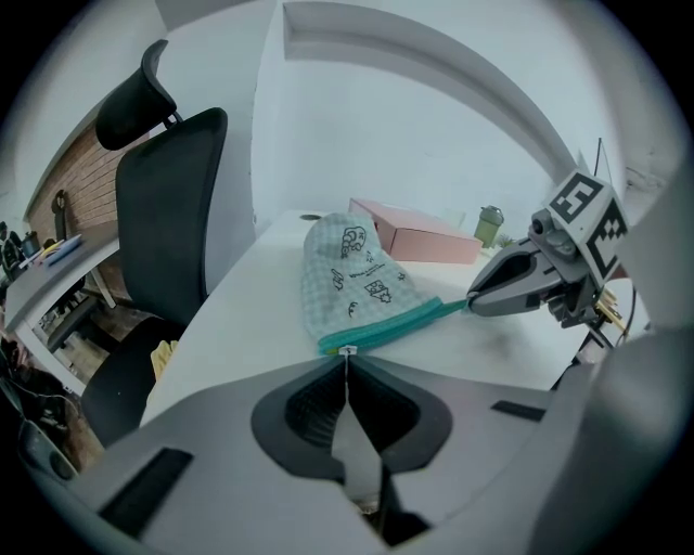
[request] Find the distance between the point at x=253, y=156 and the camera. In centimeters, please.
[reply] Somewhere near 35.6 centimeters.
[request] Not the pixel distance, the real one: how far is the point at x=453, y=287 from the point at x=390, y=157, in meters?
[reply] Estimated: 0.567 meters.
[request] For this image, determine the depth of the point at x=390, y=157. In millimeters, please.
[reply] Looks like 539 millimeters.
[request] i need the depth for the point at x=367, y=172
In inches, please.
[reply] Maybe 22.3 inches.
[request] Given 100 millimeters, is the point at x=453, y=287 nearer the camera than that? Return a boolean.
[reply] false
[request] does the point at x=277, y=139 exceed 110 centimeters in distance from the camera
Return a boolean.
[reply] false
